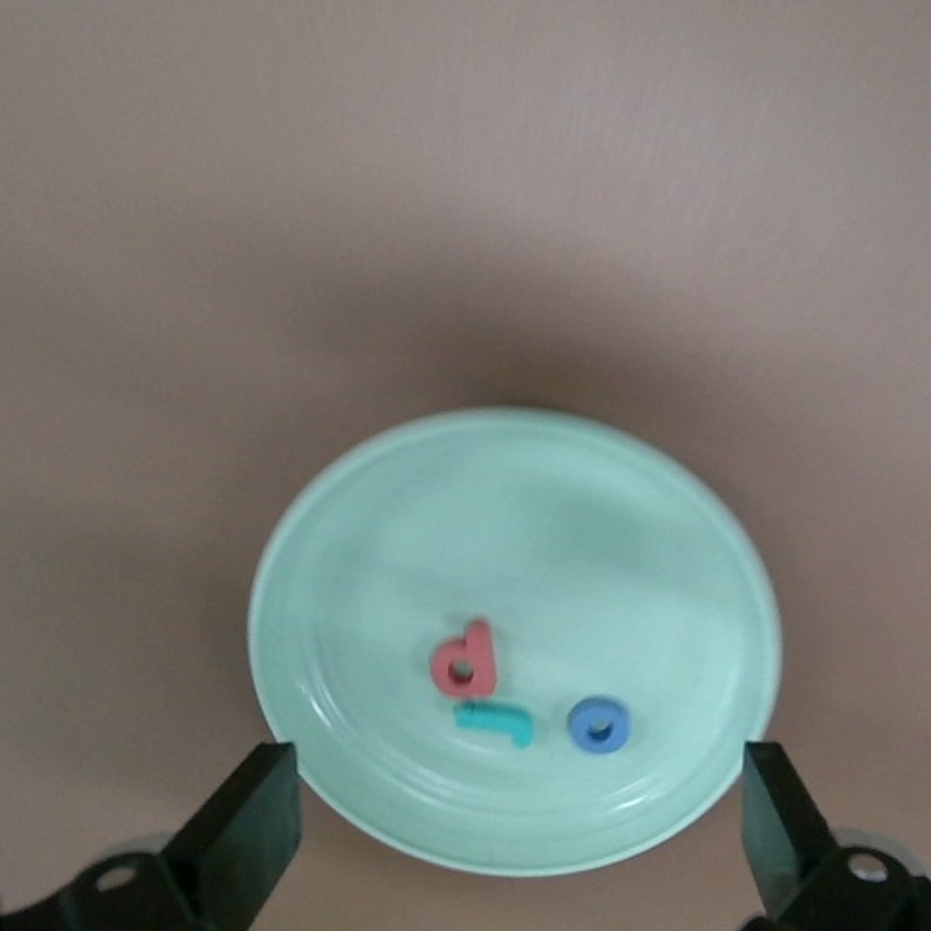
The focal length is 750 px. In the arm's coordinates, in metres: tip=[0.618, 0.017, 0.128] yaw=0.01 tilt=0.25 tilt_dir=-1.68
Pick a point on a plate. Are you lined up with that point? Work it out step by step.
Plate: pixel (536, 524)
Going straight down, the gripper lands at: (552, 525)
Gap right in the image ~ -0.006 m
Gap up in the image ~ 0.000 m
Image right, in the arm's axes = (cos(yaw), sin(yaw)) = (cos(0.01), sin(0.01)) = (1.000, 0.010)
Image up, in the arm's axes = (-sin(yaw), cos(yaw)) = (-0.010, 1.000)
Move = gap right * image right + gap up * image up = -0.006 * (1.000, 0.010) + 0.000 * (-0.010, 1.000) = (-0.006, 0.000) m
Goal = tip + move = (0.618, 0.017) + (-0.006, 0.000) = (0.612, 0.017) m
Distance to move = sqrt((-0.006)**2 + 0.000**2) = 0.006 m
Lined up (within 0.02 m)? 0.006 < 0.02, so yes
